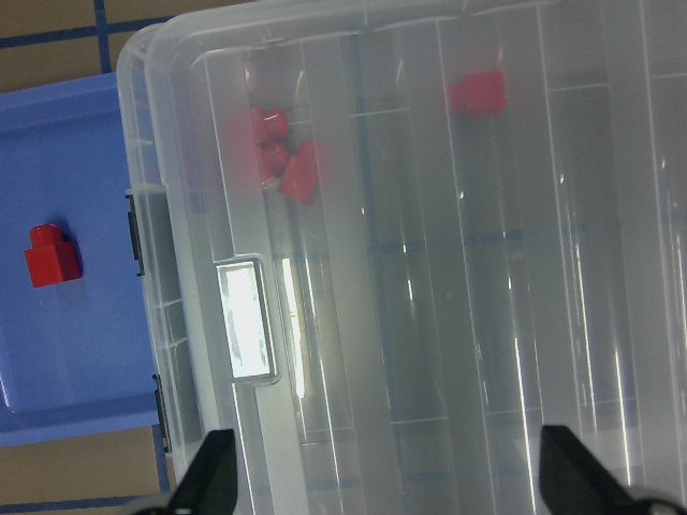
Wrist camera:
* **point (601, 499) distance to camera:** 4in
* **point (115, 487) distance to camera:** 20in
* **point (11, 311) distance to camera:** 19in
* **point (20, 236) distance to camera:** 19in
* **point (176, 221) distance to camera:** 11in
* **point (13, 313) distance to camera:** 19in
